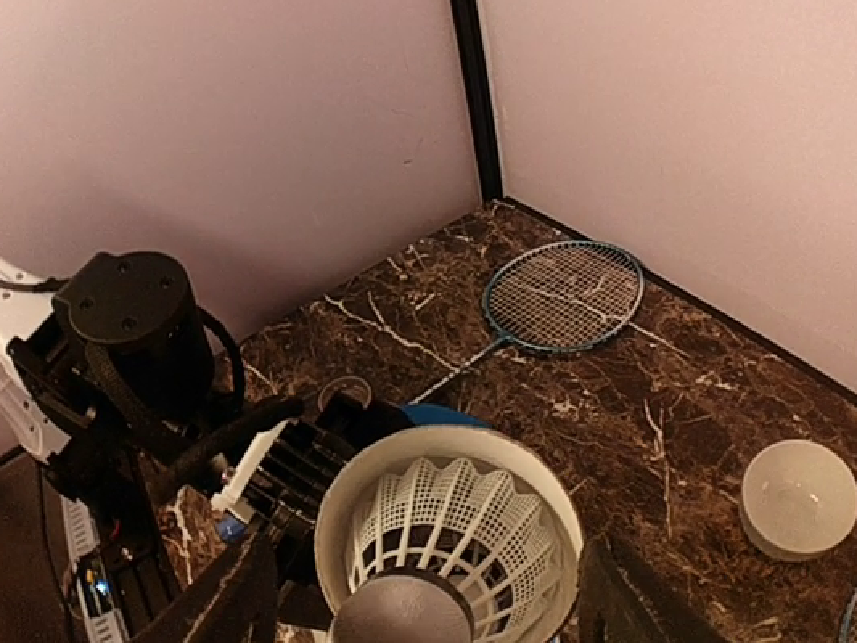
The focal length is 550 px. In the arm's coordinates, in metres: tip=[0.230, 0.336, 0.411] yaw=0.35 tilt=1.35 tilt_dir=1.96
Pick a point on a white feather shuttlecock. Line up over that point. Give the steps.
White feather shuttlecock: at (457, 523)
Where the gripper would land: (445, 603)
Error right in the picture ≈ 0.003 m
Error up in the picture ≈ 0.022 m
Picture right, in the arm's axes = (cos(yaw), sin(yaw)) = (cos(0.35), sin(0.35)) = (0.939, 0.343)
Picture up, in the arm's axes = (-sin(yaw), cos(yaw)) = (-0.343, 0.939)
Move = error right * picture right + error up * picture up = 0.003 * (0.939, 0.343) + 0.022 * (-0.343, 0.939) = (-0.005, 0.022) m
Target = tip + move = (0.230, 0.336) + (-0.005, 0.022) = (0.225, 0.358) m
Distance to move = sqrt((-0.005)^2 + 0.022^2) = 0.023 m
Lined up before moving (within 0.02 m)? 0.023 >= 0.02, so no
